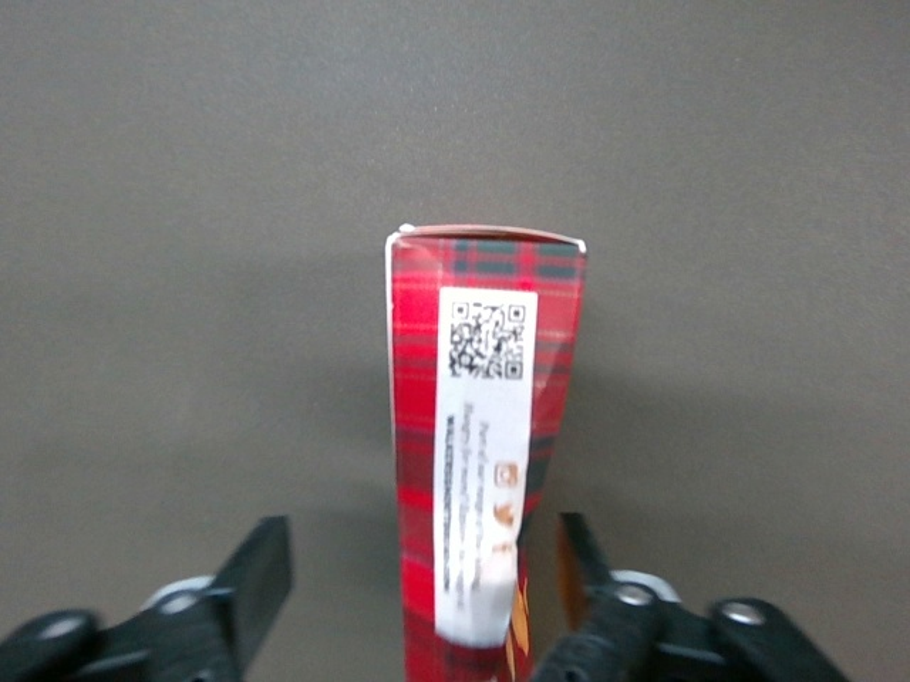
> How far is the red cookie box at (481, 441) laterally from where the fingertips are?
1.6 cm to the right
